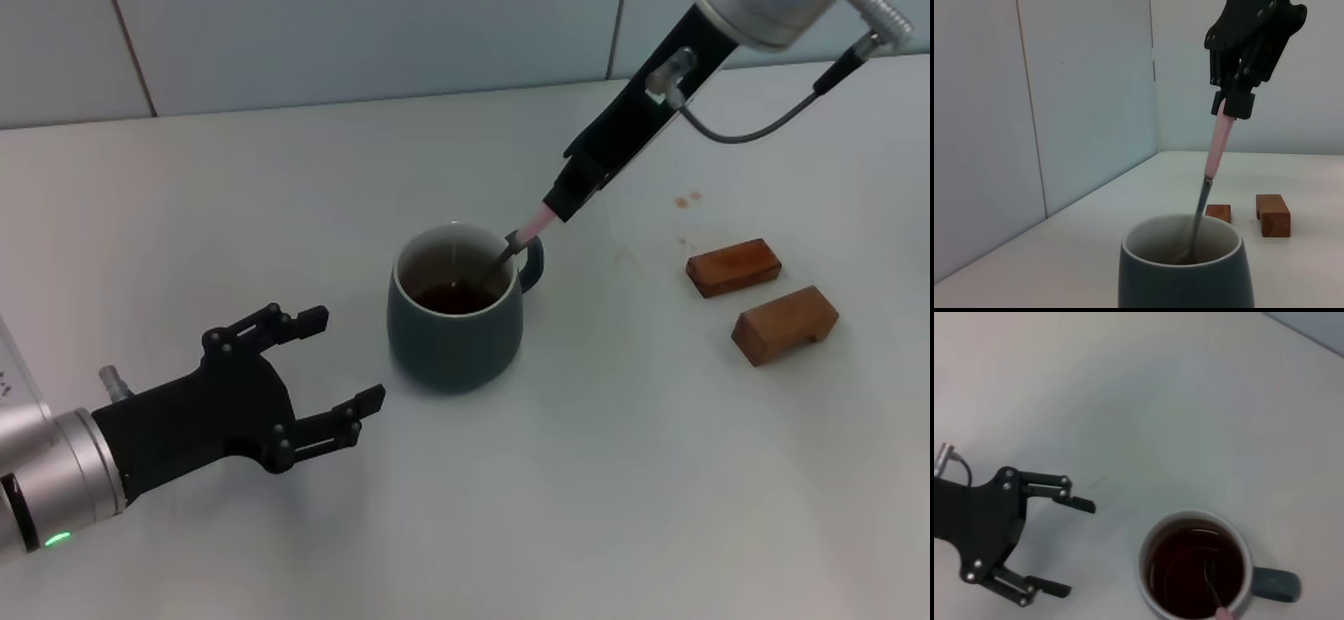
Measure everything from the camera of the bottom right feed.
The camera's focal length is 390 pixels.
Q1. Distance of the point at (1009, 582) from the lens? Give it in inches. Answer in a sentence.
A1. The camera sees the point at (1009, 582) at a depth of 10.6in.

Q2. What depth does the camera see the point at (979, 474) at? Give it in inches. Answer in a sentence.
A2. The point at (979, 474) sits 16.8in from the camera.

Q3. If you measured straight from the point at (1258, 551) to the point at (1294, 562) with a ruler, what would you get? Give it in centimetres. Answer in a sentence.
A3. The real-world distance between the point at (1258, 551) and the point at (1294, 562) is approximately 3.0cm.

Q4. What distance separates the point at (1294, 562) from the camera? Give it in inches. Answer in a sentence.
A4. The camera sees the point at (1294, 562) at a depth of 13.2in.

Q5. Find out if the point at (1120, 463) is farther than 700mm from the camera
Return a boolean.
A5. false

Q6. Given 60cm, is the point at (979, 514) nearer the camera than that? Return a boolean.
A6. true

